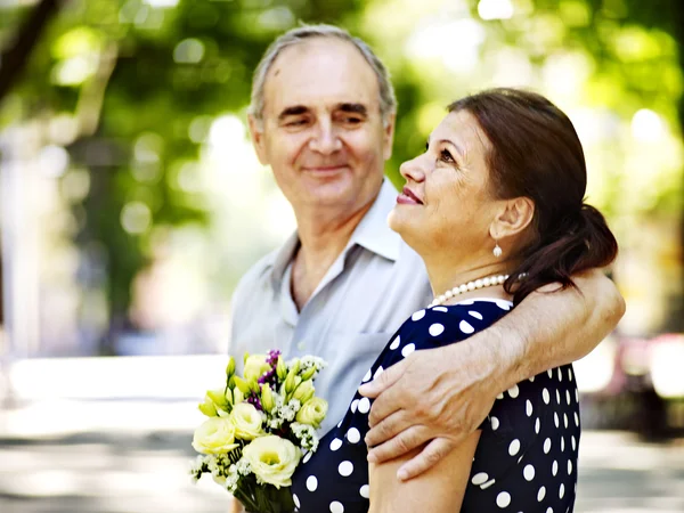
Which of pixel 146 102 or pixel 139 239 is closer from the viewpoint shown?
pixel 146 102

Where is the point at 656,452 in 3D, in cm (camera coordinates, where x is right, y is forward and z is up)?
(425, 1452, -265)

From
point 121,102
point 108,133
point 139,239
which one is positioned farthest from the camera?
point 139,239

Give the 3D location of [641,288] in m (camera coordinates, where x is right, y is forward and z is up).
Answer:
(8.29, 29.72, -0.90)

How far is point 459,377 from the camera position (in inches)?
81.5

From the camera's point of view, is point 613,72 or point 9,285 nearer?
point 613,72

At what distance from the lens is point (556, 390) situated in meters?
2.29

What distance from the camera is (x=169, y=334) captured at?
134 ft

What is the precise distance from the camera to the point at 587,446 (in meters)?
14.9

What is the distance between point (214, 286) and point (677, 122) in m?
55.3

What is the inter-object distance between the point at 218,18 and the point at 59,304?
26855mm

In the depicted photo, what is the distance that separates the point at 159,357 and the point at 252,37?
26.8m

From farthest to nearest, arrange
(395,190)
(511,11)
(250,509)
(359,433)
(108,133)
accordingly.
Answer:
(108,133)
(511,11)
(395,190)
(250,509)
(359,433)

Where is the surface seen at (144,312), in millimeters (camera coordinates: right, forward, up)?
(-7498, 40688, -2139)

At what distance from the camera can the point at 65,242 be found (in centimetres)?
3422

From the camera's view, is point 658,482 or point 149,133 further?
point 149,133

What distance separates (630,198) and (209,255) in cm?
5049

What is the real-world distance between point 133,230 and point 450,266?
28.2m

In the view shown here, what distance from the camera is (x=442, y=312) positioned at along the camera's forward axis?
86.1 inches

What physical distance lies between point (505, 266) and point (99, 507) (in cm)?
882

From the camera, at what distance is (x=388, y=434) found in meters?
2.11

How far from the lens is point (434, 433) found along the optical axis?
6.77 ft

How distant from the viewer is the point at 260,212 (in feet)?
201
